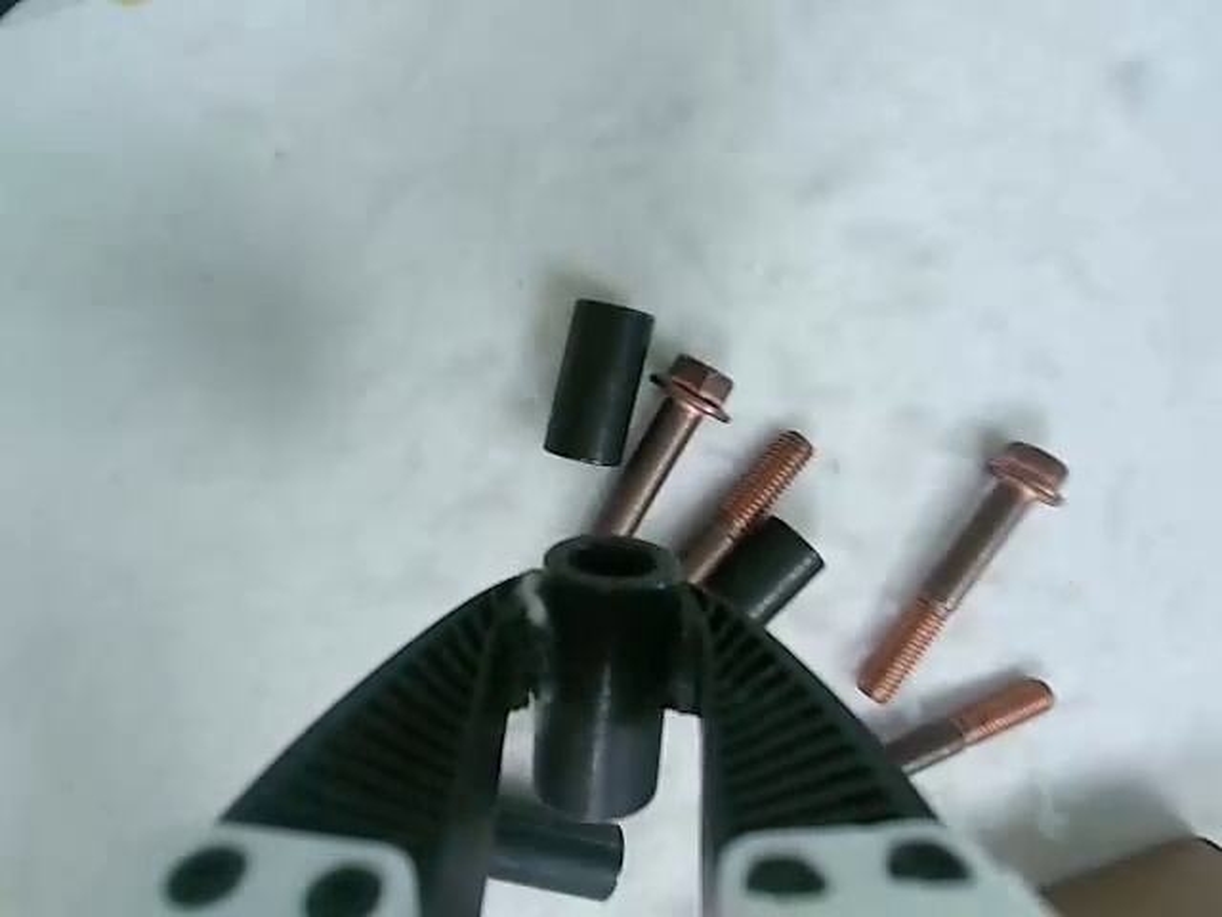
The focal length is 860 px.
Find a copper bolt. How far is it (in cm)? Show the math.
Location: (1028, 476)
Endpoints: (859, 673), (1049, 453)
Size in pixels = sqrt((1049 - 859)**2 + (673 - 453)**2) = 291 px
Actual size ~ 7.1 cm
Distance from the camera = focal length * actual size / size in pixels = 860 * 7.1 / 291 = 21.0 cm
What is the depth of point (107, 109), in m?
0.16
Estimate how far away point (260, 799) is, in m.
0.08
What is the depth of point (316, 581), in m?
0.19
